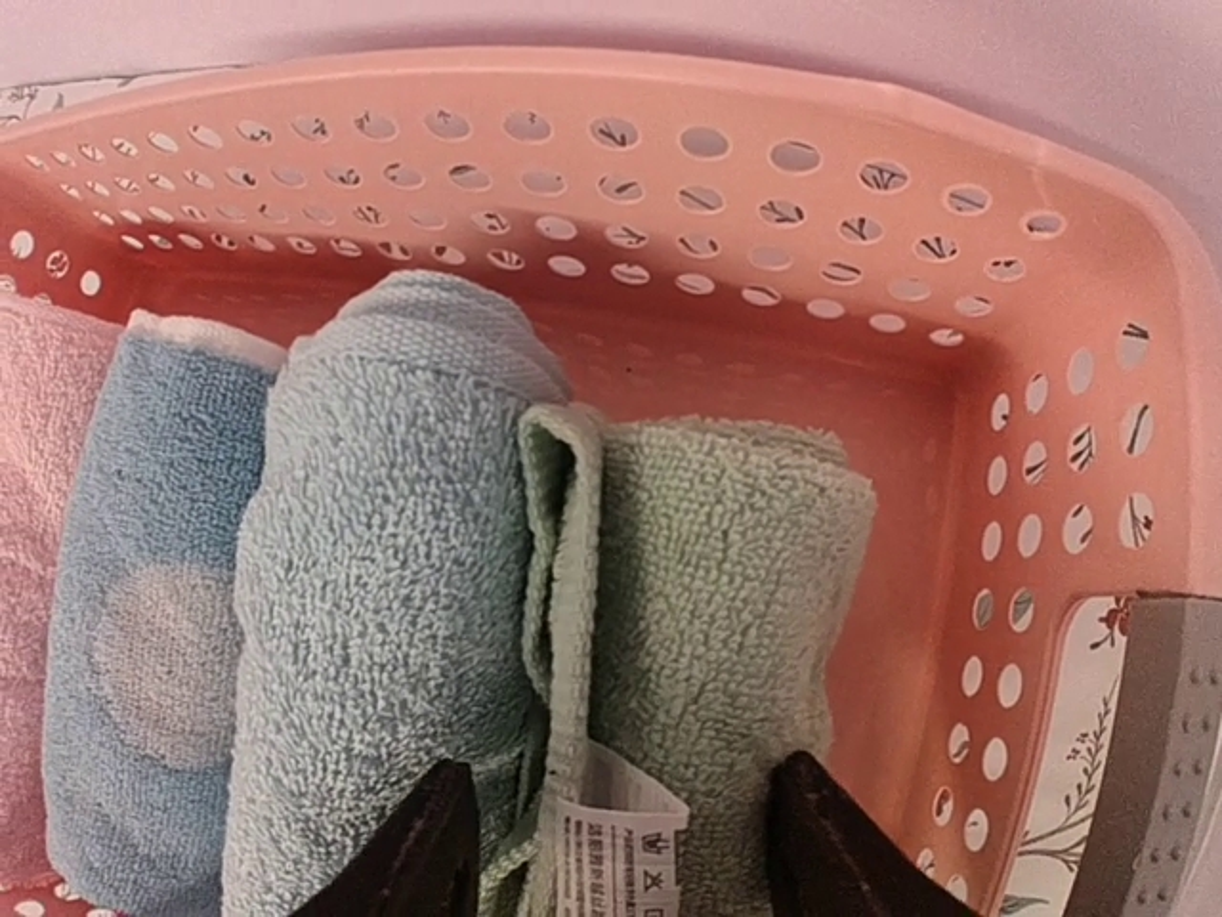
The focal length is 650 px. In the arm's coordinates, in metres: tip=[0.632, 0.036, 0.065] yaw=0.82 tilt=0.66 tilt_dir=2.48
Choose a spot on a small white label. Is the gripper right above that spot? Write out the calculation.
Small white label: pixel (617, 841)
Going straight down, the gripper lands at: (622, 787)
Offset right in the image ≈ 0.001 m
Offset up in the image ≈ -0.001 m
Image right, in the arm's axes = (cos(yaw), sin(yaw)) = (cos(0.82), sin(0.82)) = (0.682, 0.731)
Image up, in the arm's axes = (-sin(yaw), cos(yaw)) = (-0.731, 0.682)
Move = offset right * image right + offset up * image up = 0.001 * (0.682, 0.731) + (-0.001) * (-0.731, 0.682) = (0.001, 0.000) m
New position = tip + move = (0.632, 0.036) + (0.001, 0.000) = (0.633, 0.036) m
Length of the move = sqrt(0.001^2 + 0.000^2) = 0.001 m
Lined up (within 0.02 m)? 0.001 < 0.02, so yes
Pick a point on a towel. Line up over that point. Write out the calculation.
Towel: pixel (384, 554)
Going straight down, the gripper lands at: (622, 787)
Offset right in the image ≈ -0.033 m
Offset up in the image ≈ 0.037 m
Image right, in the arm's axes = (cos(yaw), sin(yaw)) = (cos(0.82), sin(0.82)) = (0.682, 0.731)
Image up, in the arm's axes = (-sin(yaw), cos(yaw)) = (-0.731, 0.682)
Move = offset right * image right + offset up * image up = -0.033 * (0.682, 0.731) + 0.037 * (-0.731, 0.682) = (-0.050, 0.001) m
New position = tip + move = (0.632, 0.036) + (-0.050, 0.001) = (0.582, 0.037) m
Length of the move = sqrt((-0.050)^2 + 0.001^2) = 0.050 m
Already lined up (within 0.02 m)? 0.050 >= 0.02, so no
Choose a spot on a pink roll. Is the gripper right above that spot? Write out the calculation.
Pink roll: pixel (58, 352)
Going straight down, the gripper lands at: (622, 787)
Offset right in the image ≈ -0.132 m
Offset up in the image ≈ 0.082 m
Image right, in the arm's axes = (cos(yaw), sin(yaw)) = (cos(0.82), sin(0.82)) = (0.682, 0.731)
Image up, in the arm's axes = (-sin(yaw), cos(yaw)) = (-0.731, 0.682)
Move = offset right * image right + offset up * image up = -0.132 * (0.682, 0.731) + 0.082 * (-0.731, 0.682) = (-0.150, -0.041) m
New position = tip + move = (0.632, 0.036) + (-0.150, -0.041) = (0.482, -0.005) m
Length of the move = sqrt((-0.150)^2 + (-0.041)^2) = 0.156 m
Lined up (within 0.02 m)? 0.156 >= 0.02, so no
